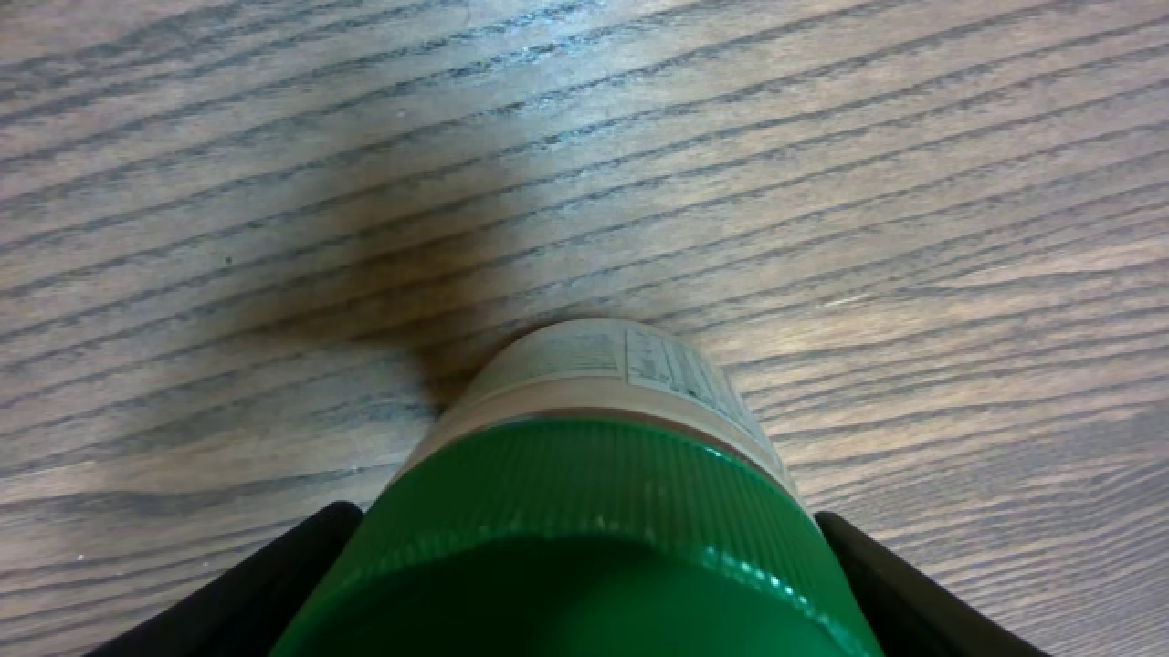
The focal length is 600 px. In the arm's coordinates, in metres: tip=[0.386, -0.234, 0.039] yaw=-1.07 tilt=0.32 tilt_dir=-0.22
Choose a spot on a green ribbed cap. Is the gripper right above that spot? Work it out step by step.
Green ribbed cap: pixel (585, 511)
Where the gripper would land: (540, 430)
Gap right in the picture ≈ -0.006 m (as if seen from straight overhead; perspective puts the point's pixel right of the landing spot)
Gap up in the picture ≈ 0.023 m (as if seen from straight overhead; perspective puts the point's pixel below the landing spot)
Picture right, in the arm's axes = (cos(yaw), sin(yaw)) = (cos(-1.07), sin(-1.07)) = (0.480, -0.877)
Picture up, in the arm's axes = (-sin(yaw), cos(yaw)) = (0.877, 0.480)
Move = gap right * picture right + gap up * picture up = -0.006 * (0.480, -0.877) + 0.023 * (0.877, 0.480) = (0.017, 0.016) m
Goal = tip + move = (0.386, -0.234) + (0.017, 0.016) = (0.403, -0.218) m
Distance to move = sqrt(0.017^2 + 0.016^2) = 0.023 m
Lined up (within 0.02 m)? 0.023 >= 0.02, so no
